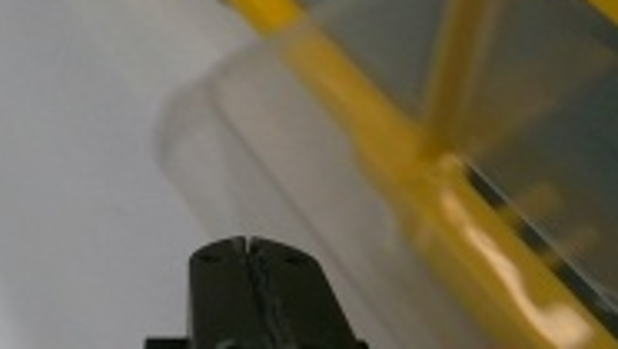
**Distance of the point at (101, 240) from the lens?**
~22.5 centimeters.

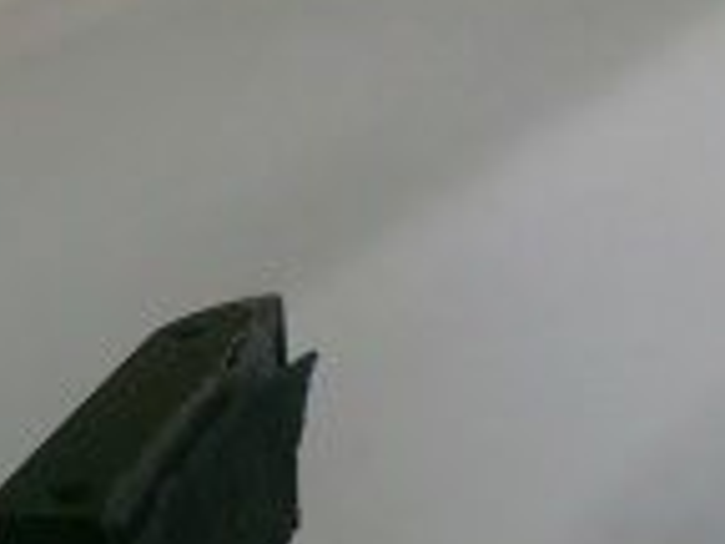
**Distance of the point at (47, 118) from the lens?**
~21.9 centimeters.

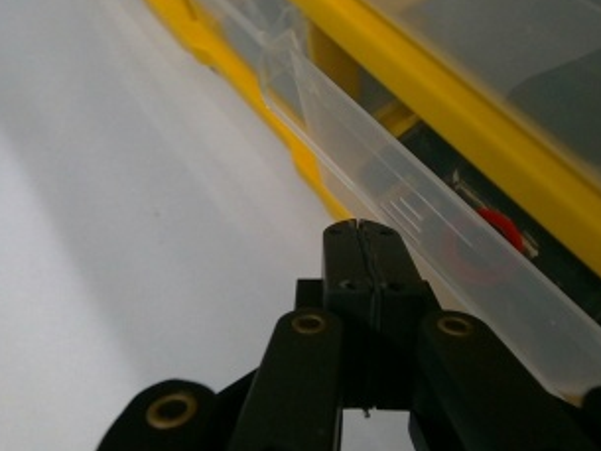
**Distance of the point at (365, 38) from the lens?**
~9.4 centimeters.

